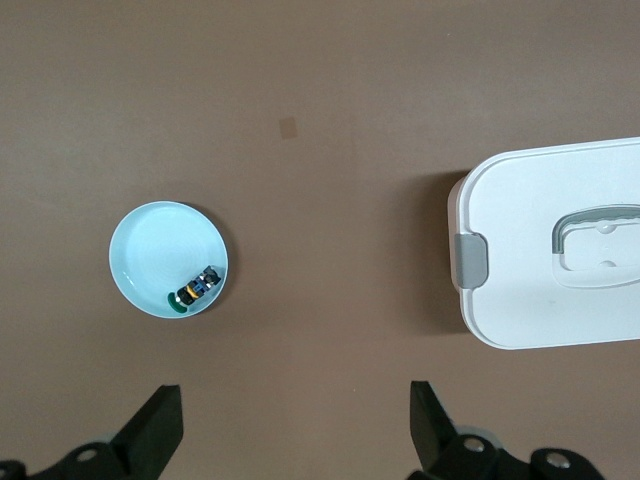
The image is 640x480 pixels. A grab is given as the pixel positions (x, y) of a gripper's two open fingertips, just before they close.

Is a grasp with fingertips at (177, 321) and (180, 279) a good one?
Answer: Yes

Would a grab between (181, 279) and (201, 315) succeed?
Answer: Yes

